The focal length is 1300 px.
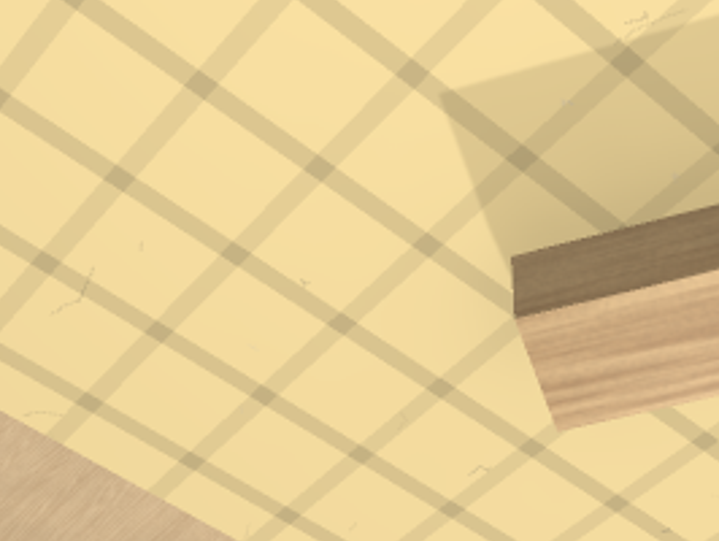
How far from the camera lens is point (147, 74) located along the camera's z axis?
5.62 inches

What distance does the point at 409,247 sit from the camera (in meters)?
0.155

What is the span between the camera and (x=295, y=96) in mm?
143

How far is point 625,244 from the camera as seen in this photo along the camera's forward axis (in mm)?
149

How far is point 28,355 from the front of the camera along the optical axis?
0.169 m
